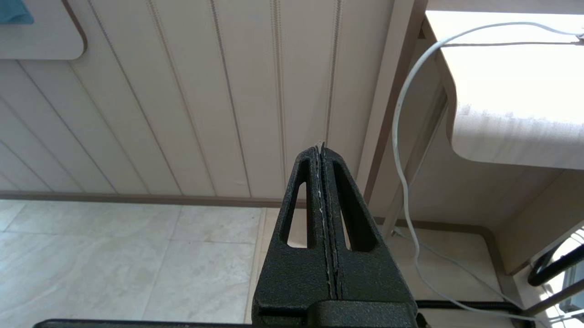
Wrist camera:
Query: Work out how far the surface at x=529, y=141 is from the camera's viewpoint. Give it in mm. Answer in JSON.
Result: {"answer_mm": 278}
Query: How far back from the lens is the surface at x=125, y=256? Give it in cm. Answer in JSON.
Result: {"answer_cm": 91.7}
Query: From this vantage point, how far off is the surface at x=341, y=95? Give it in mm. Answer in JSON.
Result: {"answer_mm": 701}
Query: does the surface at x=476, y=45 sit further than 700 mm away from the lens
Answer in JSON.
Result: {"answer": false}
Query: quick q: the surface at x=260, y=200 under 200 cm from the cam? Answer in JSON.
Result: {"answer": true}
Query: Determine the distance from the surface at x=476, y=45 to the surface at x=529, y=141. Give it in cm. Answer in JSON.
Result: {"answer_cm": 12.7}
